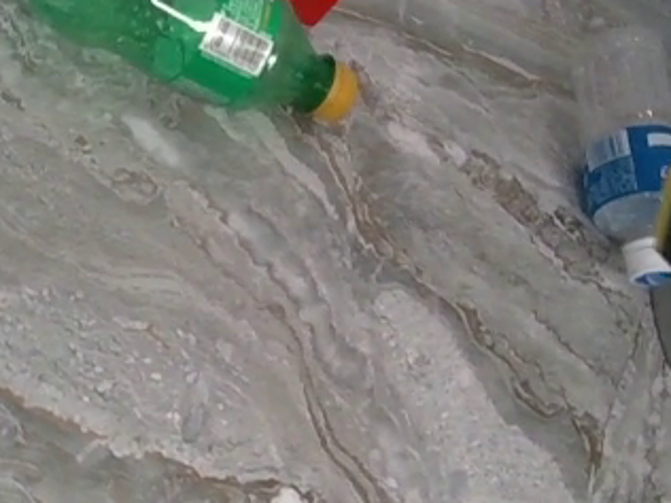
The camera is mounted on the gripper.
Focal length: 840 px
The camera depth at pixel 582,62 is 54.6 cm.
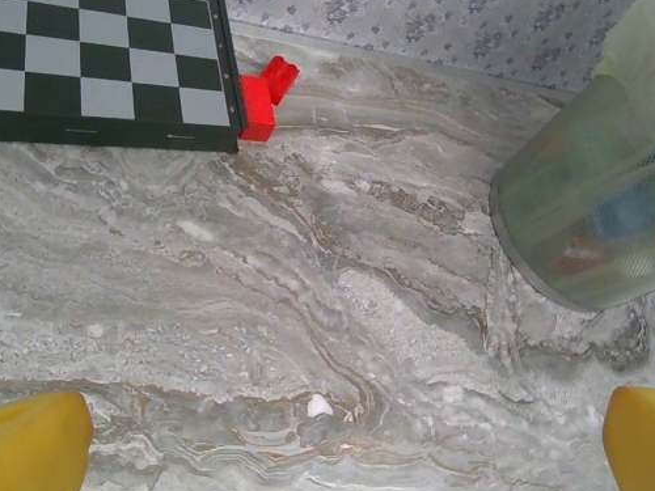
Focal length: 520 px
The camera depth at pixel 63,380 is 35.6 cm.
